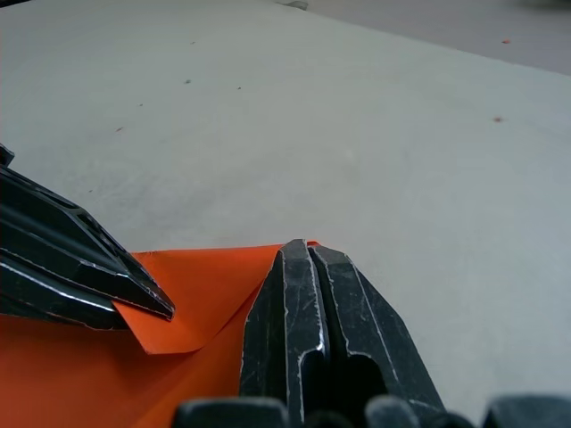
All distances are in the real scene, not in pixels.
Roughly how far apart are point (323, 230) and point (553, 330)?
3.03 inches

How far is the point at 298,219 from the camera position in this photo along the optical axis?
0.14 metres

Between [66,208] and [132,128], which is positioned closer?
[66,208]

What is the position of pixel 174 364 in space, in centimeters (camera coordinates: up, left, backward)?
(-4.4, 3.2, -9.9)

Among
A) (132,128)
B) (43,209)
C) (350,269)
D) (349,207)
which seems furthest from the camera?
(132,128)

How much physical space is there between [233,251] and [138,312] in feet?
0.12

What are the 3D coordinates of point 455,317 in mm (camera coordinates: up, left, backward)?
(-32, -51, -103)

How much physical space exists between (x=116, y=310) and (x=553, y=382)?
0.389 feet

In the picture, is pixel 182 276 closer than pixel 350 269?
No

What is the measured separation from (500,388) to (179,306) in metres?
0.09

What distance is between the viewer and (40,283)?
0.09 m

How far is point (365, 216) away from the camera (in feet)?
0.46

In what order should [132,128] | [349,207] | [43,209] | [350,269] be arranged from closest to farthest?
1. [350,269]
2. [43,209]
3. [349,207]
4. [132,128]

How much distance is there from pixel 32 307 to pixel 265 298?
6.6cm

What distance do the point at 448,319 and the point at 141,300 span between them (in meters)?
0.09

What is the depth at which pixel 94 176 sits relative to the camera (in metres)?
0.18

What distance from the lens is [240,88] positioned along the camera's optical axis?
0.23 m

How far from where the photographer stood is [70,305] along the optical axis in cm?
9.3

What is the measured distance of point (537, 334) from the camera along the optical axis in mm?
98

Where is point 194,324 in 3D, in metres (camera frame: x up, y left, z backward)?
(-0.034, 0.027, -0.105)

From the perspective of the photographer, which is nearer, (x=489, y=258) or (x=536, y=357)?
(x=536, y=357)

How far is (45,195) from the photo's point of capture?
0.10m

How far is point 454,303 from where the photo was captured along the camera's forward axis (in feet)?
0.35
